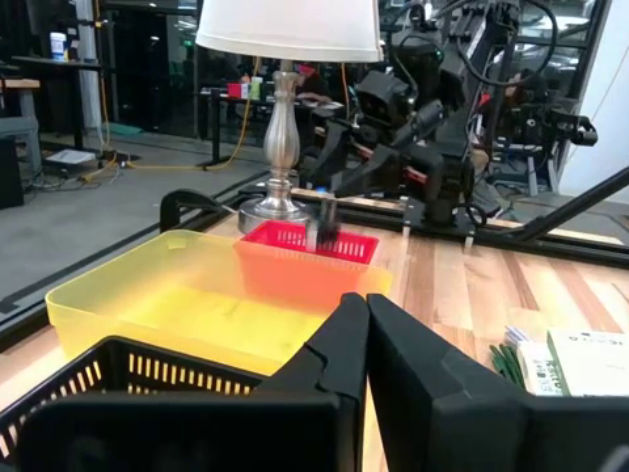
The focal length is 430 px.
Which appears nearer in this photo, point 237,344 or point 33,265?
point 237,344

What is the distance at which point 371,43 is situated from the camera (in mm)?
562

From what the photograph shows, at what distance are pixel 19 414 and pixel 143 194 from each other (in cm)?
372.4

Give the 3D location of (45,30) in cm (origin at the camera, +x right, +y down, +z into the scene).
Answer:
(-222.9, -170.0, 357.9)

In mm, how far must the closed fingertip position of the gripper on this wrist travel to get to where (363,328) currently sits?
26

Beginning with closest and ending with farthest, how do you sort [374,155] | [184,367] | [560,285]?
[184,367]
[374,155]
[560,285]

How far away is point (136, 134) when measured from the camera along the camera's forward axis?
5.035m

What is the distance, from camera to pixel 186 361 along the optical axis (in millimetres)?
290

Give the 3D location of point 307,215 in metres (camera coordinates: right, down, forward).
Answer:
(-0.011, -0.034, 0.709)

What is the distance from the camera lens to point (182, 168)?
4633mm

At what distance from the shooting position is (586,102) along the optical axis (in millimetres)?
3390

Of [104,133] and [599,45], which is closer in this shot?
[599,45]

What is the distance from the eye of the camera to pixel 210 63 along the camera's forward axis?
4.329 m

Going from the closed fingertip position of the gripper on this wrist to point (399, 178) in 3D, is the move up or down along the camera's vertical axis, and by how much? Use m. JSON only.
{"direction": "up", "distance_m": 0.086}

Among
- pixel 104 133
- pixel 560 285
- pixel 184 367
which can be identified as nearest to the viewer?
pixel 184 367

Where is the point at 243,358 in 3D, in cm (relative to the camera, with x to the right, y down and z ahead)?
(-4.8, 8.3, 28.8)

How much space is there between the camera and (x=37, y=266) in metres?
2.311

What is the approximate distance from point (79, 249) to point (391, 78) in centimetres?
256.7

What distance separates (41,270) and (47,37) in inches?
94.50

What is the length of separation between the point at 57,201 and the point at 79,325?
350.1 cm

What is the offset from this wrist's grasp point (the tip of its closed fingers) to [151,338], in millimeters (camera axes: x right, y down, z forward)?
(-130, 53, 197)

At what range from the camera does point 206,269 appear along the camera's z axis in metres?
0.486

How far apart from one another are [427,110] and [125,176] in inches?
165.24

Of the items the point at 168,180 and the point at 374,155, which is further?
the point at 168,180

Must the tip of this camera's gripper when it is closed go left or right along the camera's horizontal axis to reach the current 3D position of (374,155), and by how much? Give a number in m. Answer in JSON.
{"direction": "right", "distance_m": 0.053}

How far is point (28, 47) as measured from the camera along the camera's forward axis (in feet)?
11.540

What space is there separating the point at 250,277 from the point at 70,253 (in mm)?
2435
